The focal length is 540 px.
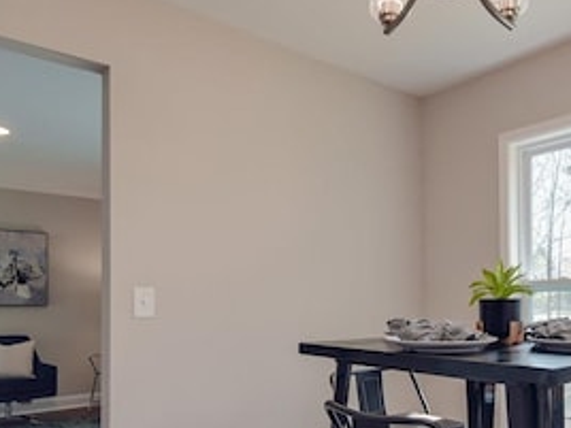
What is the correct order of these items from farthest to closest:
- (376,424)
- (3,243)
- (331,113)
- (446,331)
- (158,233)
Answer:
(3,243), (331,113), (158,233), (446,331), (376,424)

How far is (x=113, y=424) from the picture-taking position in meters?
2.46

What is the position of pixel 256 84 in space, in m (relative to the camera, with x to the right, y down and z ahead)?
(-0.09, -0.64, 3.05)

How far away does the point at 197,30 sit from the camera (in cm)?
293

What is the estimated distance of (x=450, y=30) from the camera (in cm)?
278

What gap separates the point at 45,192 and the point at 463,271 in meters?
5.56

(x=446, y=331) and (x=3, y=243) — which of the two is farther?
(x=3, y=243)

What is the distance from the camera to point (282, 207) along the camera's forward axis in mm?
3045

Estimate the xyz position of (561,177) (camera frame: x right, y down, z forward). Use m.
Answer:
(1.54, -0.22, 2.81)

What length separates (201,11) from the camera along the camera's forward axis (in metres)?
2.93

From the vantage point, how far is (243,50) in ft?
9.98

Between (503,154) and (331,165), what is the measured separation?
3.29 ft

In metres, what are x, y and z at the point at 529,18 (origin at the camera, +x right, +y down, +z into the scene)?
(1.18, -0.94, 2.55)

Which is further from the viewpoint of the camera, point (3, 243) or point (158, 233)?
point (3, 243)

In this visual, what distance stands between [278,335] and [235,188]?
782 millimetres

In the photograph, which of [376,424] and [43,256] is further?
[43,256]

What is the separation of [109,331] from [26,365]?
4.51m

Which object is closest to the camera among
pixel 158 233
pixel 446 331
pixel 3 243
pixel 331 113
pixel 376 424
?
pixel 376 424

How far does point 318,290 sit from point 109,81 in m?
1.37

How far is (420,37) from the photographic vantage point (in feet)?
9.46

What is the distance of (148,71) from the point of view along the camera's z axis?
2.79 metres

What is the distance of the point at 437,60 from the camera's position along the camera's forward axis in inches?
123

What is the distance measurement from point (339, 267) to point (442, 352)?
6.47ft
